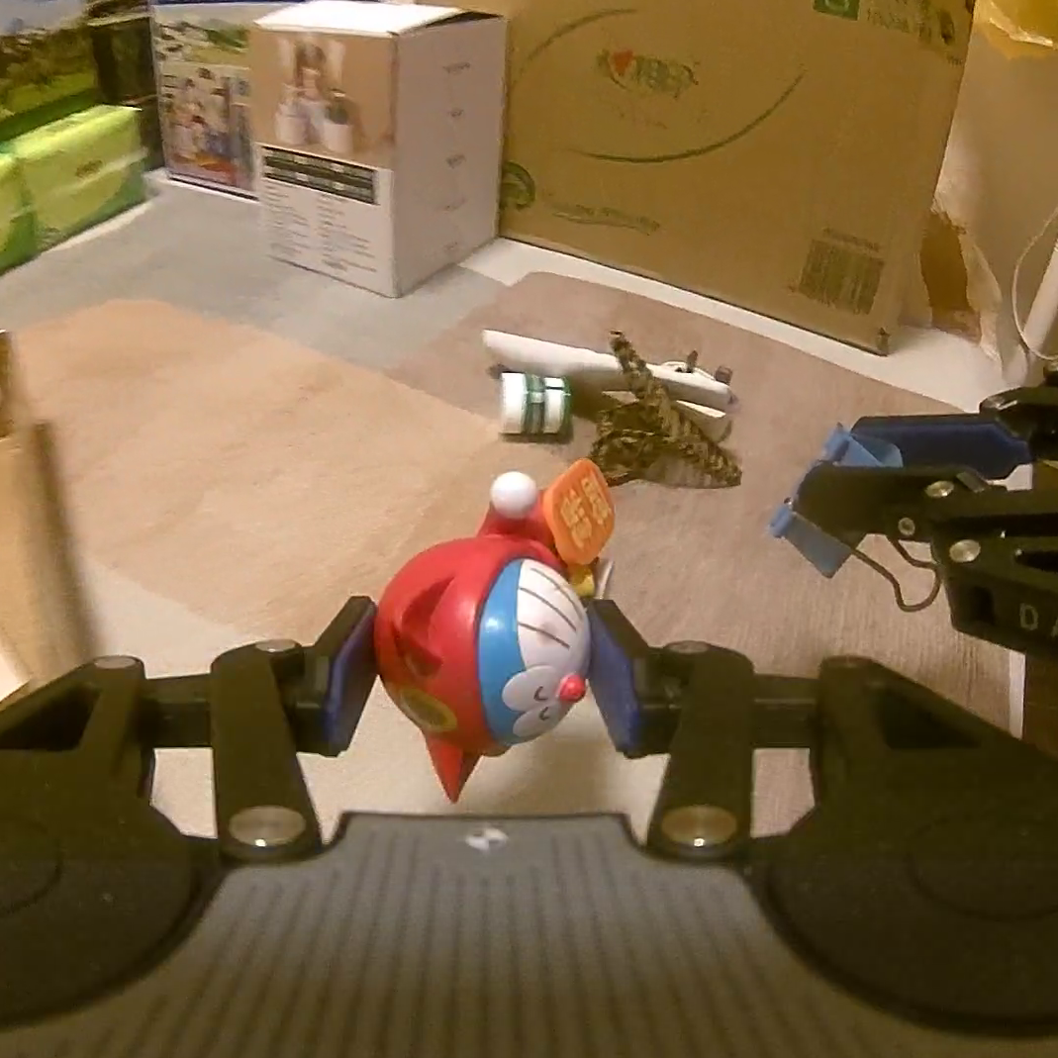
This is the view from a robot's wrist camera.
camera-to-cartoon cat toy distance = 131 millimetres
estimated width of the cartoon cat toy = 41 millimetres
distance between the cartoon cat toy at pixel 480,627 and the white remote at pixel 584,368 = 263 millimetres
the white remote at pixel 584,368 camera range = 379 millimetres
